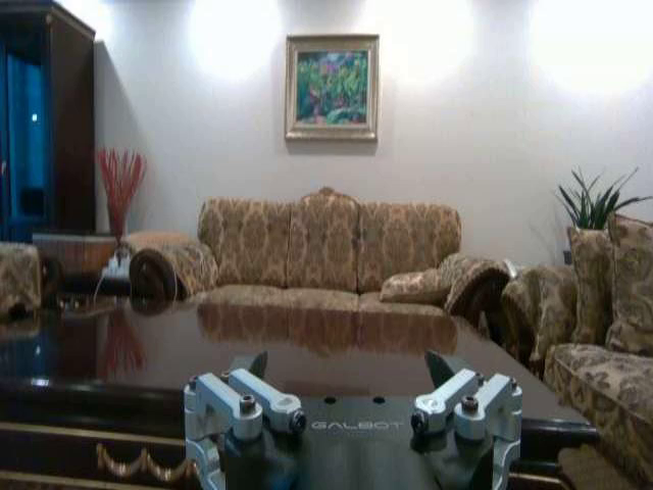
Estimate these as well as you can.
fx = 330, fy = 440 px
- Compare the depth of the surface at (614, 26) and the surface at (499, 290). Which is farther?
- Depth comparison of the surface at (614, 26) and the surface at (499, 290): the farther is the surface at (614, 26).
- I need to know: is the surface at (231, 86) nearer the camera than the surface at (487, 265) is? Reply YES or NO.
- NO
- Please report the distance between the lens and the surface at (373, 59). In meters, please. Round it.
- The picture puts the surface at (373, 59) at a depth of 2.7 metres.
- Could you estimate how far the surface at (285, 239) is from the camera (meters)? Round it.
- The camera is separated from the surface at (285, 239) by 2.5 metres.
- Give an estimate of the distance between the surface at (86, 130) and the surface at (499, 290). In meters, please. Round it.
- Going straight from the surface at (86, 130) to the surface at (499, 290) covers 3.4 metres.
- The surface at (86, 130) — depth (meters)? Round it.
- The camera sees the surface at (86, 130) at a depth of 2.9 metres.
